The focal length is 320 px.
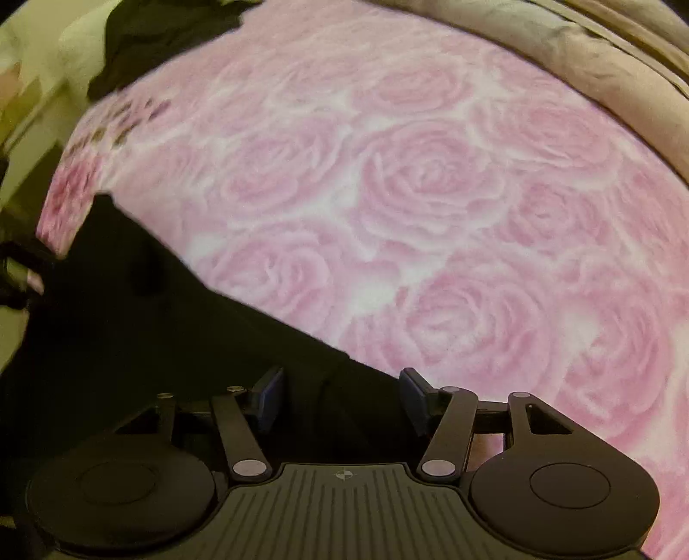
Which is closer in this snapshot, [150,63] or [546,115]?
[546,115]

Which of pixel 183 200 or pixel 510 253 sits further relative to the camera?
pixel 183 200

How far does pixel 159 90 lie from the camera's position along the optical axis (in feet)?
1.314

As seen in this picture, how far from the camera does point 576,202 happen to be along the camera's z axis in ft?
0.573

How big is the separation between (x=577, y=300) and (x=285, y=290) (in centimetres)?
17.7

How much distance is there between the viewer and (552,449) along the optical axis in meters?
0.056

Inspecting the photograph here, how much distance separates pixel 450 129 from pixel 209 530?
27.8 cm

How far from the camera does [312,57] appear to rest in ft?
1.049

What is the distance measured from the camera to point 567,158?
0.190 metres

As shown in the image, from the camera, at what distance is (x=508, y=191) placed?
18.8 cm

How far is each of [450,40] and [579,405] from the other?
1.369 ft

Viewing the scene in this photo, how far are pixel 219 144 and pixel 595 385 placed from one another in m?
0.358

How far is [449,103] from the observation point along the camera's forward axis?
237mm

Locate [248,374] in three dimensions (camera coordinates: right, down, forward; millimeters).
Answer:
(-45, 36, 149)

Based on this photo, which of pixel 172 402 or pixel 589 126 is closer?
pixel 172 402

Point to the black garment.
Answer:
(150, 344)

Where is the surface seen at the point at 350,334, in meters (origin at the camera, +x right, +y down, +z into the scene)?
(0.005, 0.018, 0.172)

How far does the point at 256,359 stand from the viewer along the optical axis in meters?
0.152
